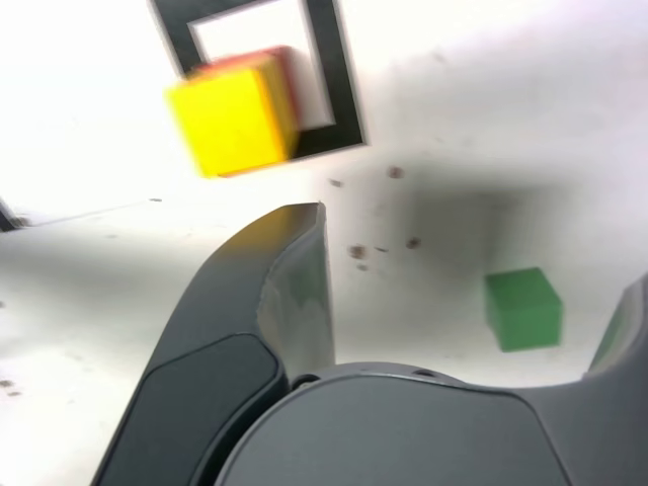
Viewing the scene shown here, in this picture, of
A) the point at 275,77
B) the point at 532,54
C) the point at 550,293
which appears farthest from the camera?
the point at 550,293

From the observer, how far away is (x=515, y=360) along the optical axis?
334mm

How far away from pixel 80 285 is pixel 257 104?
25.9 centimetres

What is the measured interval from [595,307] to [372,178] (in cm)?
20.2

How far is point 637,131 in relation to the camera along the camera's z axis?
228mm

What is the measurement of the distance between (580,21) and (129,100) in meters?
0.26

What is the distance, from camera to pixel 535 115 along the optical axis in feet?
0.75

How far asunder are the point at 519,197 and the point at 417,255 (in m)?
0.08

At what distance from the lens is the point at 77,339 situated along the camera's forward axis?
36.1 cm

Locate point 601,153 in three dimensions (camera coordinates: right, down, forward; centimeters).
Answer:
(17.0, -5.4, 23.6)

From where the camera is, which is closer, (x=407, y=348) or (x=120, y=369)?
(x=407, y=348)

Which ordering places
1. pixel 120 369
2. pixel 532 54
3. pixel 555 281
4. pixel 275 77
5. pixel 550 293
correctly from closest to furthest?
pixel 275 77 → pixel 532 54 → pixel 550 293 → pixel 555 281 → pixel 120 369

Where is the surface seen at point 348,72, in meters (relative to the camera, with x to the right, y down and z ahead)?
(0.016, -0.097, 0.223)

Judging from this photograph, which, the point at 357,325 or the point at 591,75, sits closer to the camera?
the point at 591,75

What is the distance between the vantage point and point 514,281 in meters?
0.28

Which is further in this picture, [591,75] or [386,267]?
[386,267]

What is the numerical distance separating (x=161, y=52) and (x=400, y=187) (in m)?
0.16

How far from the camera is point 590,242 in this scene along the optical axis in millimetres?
269

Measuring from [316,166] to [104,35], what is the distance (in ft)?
0.46

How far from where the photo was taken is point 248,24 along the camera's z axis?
213 mm

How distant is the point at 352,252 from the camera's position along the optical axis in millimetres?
288

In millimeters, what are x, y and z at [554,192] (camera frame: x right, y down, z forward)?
(150, -33, 252)

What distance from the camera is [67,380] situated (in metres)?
0.40
